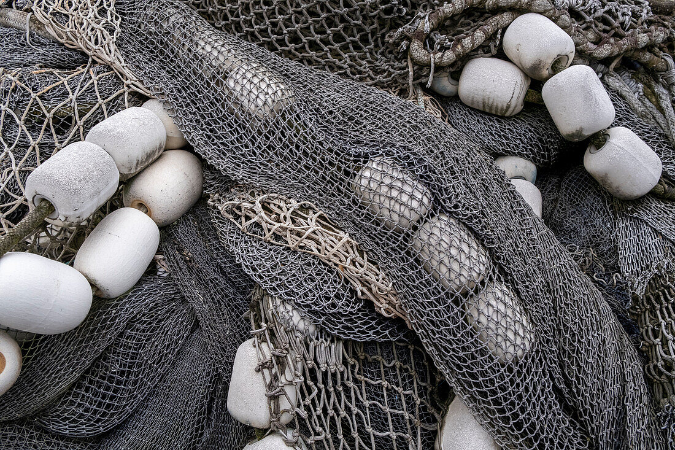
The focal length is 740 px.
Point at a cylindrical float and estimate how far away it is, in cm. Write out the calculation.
Position in the image: (74, 182)
Endpoints: (28, 199), (115, 166)
Apparent size = sqrt((115 - 28)^2 + (199 - 166)^2) = 93 px
True size: about 14.0 cm
Distance = focal length * true size / apparent size = 740 * 14.0 / 93 = 111.4 cm
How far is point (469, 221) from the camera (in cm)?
116.7
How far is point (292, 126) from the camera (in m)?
1.26
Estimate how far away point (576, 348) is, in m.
1.15
